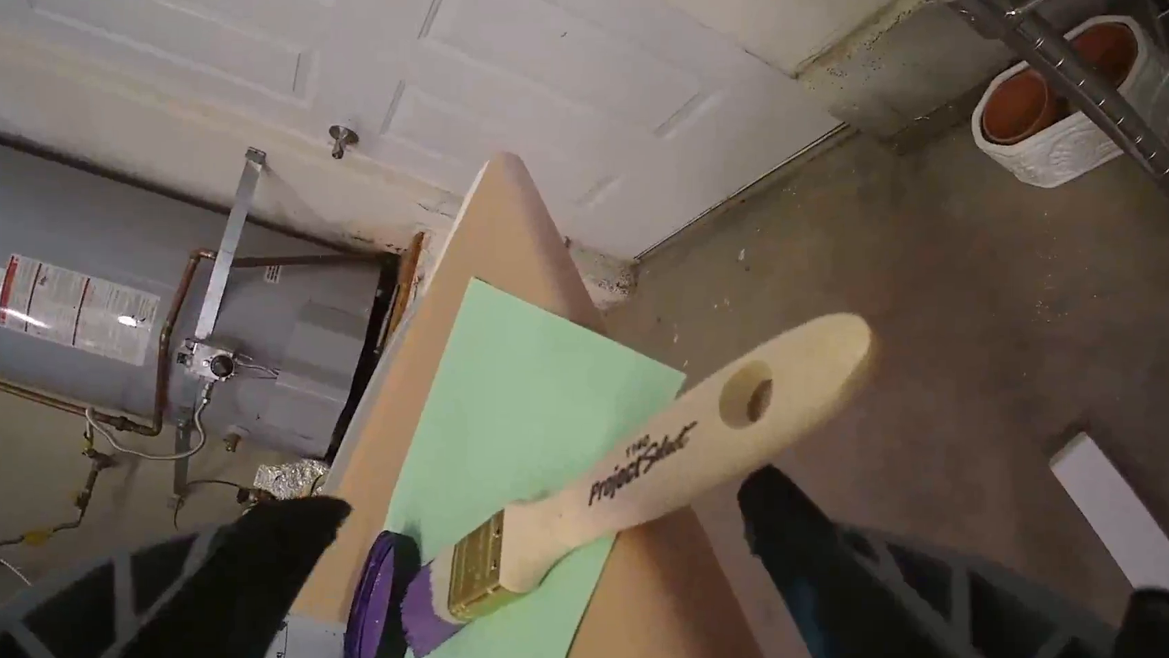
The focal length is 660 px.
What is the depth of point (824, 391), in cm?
9.6
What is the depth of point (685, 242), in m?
1.669
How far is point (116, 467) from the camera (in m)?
1.997
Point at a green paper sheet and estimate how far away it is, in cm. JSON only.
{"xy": [534, 396], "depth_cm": 22.0}
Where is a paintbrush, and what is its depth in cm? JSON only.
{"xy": [723, 428], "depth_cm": 11.2}
